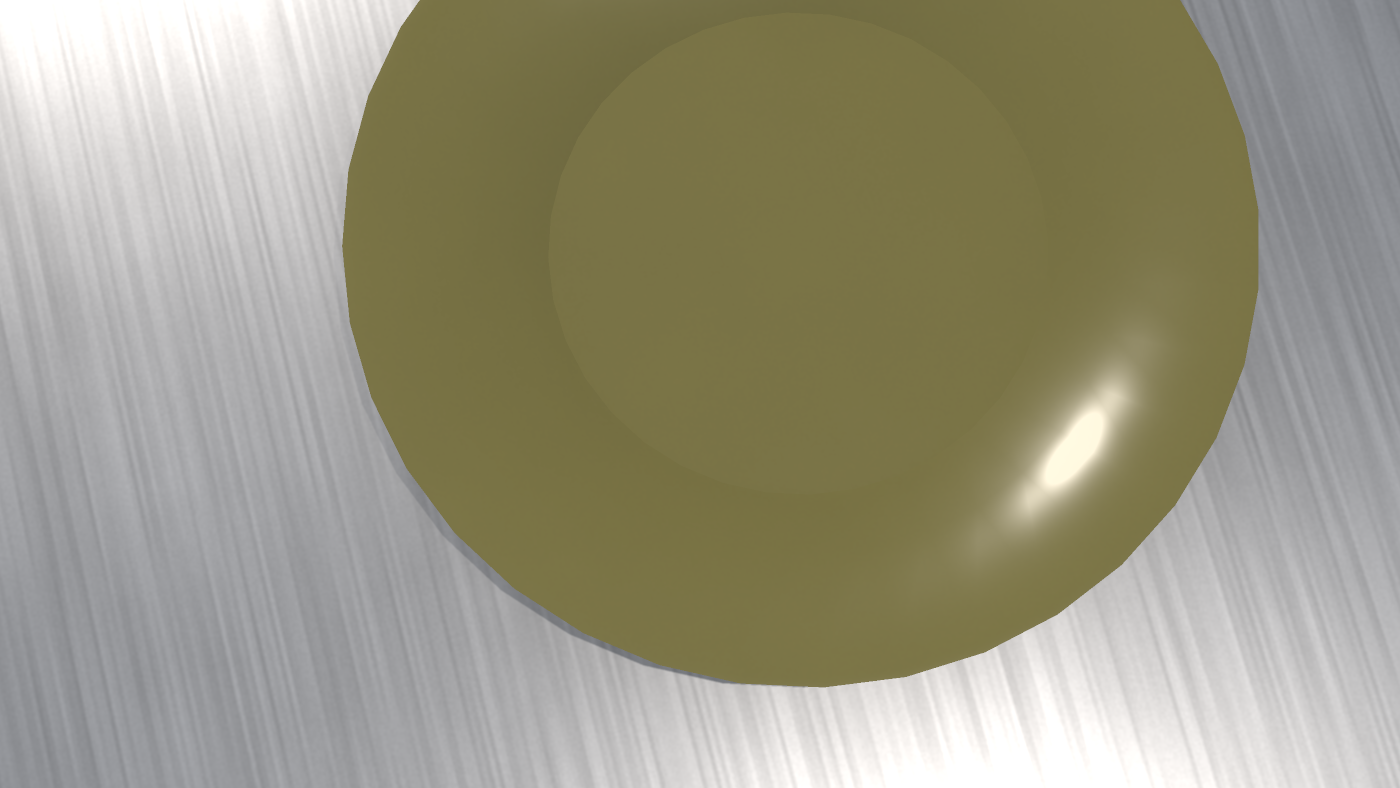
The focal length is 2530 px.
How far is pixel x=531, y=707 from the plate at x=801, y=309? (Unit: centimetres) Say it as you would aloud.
Eight centimetres.
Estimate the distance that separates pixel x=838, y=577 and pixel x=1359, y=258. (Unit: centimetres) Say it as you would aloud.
Eleven centimetres.
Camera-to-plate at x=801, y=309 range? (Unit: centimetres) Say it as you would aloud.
Forty-three centimetres.
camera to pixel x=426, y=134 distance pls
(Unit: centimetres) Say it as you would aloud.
Forty-three centimetres.
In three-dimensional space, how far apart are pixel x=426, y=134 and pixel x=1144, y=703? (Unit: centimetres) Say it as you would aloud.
Fifteen centimetres.
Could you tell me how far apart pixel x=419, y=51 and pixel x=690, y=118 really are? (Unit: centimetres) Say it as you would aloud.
Five centimetres.
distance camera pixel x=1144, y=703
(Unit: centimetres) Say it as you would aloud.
Forty-two centimetres.
